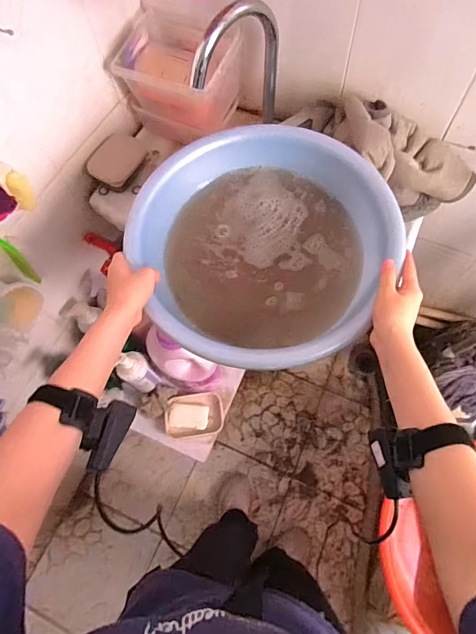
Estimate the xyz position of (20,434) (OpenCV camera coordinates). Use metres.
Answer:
(-0.187, 0.100, 0.375)

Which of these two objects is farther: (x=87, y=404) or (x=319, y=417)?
(x=319, y=417)

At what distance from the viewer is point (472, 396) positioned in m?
1.17

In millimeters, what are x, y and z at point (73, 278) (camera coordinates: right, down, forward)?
(-339, -82, 856)

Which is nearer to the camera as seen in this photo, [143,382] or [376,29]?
[376,29]

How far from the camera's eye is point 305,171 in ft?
2.17

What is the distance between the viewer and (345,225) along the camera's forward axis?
632 mm

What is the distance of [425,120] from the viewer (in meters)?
0.69

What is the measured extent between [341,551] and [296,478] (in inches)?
8.99

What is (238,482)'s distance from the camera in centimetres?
130.6

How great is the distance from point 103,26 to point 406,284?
640 mm

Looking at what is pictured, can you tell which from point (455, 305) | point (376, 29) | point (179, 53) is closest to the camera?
point (376, 29)

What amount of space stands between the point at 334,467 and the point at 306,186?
98.3 centimetres

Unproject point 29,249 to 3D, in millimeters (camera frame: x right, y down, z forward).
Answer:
(-365, -121, 728)

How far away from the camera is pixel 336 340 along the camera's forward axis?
1.656ft

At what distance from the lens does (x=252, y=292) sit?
0.61m

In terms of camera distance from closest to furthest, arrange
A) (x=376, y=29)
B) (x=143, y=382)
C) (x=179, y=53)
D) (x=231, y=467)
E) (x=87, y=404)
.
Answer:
(x=87, y=404) < (x=376, y=29) < (x=179, y=53) < (x=143, y=382) < (x=231, y=467)

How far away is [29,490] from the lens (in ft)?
1.16

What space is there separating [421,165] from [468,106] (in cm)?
12.8

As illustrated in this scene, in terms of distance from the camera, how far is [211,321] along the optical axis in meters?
0.60

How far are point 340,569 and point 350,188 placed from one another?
43.85 inches

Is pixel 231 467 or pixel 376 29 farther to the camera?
pixel 231 467

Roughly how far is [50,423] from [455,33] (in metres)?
0.72
